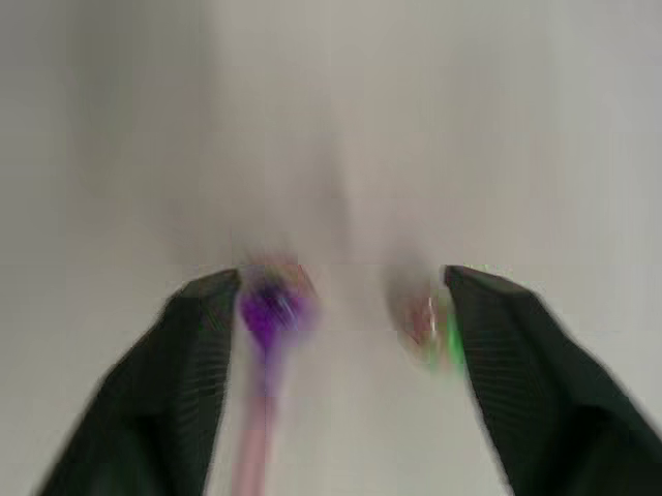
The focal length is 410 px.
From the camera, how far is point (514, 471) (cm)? Around 6.9 centimetres.
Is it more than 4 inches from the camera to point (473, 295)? Nope.
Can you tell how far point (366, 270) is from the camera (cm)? Around 13.7 centimetres.
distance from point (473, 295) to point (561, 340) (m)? Around 0.022 metres.
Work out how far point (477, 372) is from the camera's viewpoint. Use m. Around 0.083 metres.
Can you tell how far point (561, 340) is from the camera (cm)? Around 6.6 centimetres.
